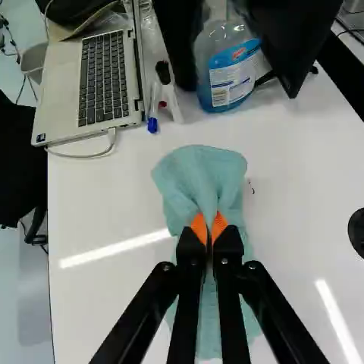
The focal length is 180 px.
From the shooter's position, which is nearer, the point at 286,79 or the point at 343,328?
the point at 343,328

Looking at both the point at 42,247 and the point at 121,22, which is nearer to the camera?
the point at 121,22

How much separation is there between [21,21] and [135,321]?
135.31 inches

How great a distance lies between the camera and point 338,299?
0.21m

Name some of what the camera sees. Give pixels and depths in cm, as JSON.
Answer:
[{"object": "marker", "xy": [152, 122], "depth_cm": 36.1}, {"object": "laptop", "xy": [102, 80], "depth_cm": 42.8}, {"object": "towel", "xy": [202, 176], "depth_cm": 18.8}, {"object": "blue-labelled bottle", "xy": [226, 67], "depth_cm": 27.0}]

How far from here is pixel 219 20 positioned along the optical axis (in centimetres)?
24.4

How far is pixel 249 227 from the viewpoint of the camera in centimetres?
26.5

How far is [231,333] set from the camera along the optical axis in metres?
0.08

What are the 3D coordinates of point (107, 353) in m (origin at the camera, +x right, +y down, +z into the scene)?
(-0.032, 0.075, 0.080)

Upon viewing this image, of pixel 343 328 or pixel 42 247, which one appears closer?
pixel 343 328

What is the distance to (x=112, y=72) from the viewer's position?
16.96 inches

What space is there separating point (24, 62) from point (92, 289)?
159.0 centimetres

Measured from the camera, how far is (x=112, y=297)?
0.878ft

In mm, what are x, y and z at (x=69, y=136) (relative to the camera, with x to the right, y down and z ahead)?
(-213, -86, 386)

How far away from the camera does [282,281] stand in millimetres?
229

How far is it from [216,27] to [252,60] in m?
0.07

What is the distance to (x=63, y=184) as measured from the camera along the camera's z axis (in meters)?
0.36

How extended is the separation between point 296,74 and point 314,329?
1.191 feet
